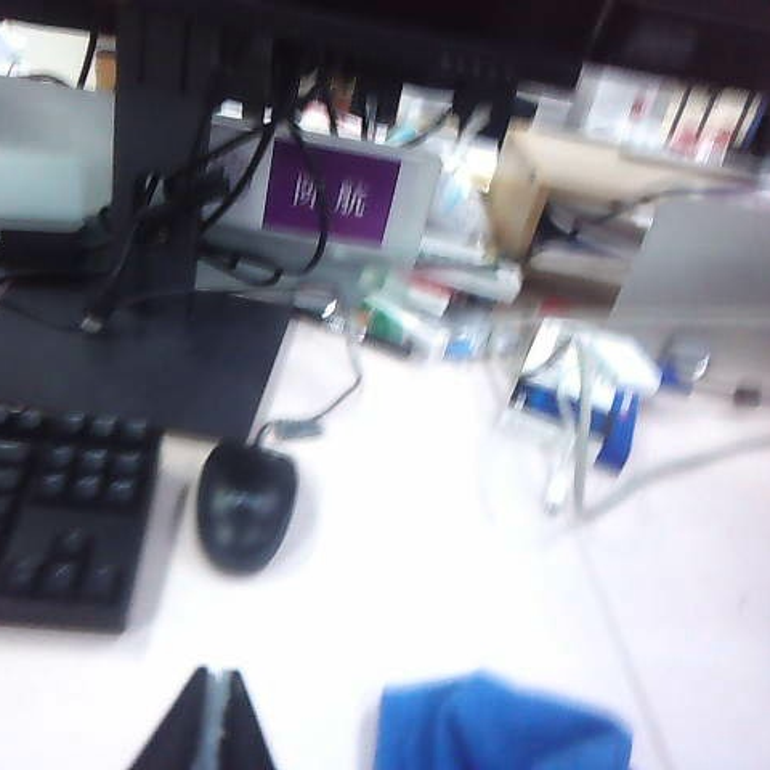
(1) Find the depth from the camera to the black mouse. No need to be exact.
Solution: 44 cm.
